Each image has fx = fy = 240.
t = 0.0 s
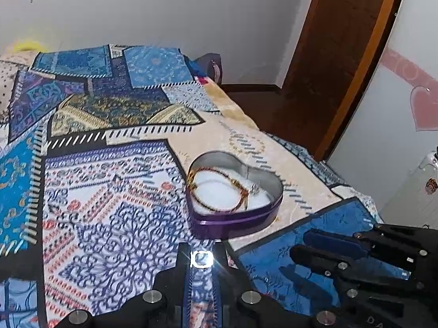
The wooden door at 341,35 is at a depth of 136.3 cm.
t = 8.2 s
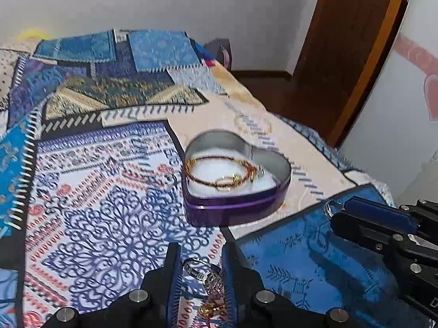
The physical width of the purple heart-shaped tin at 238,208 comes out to 9.3 cm.
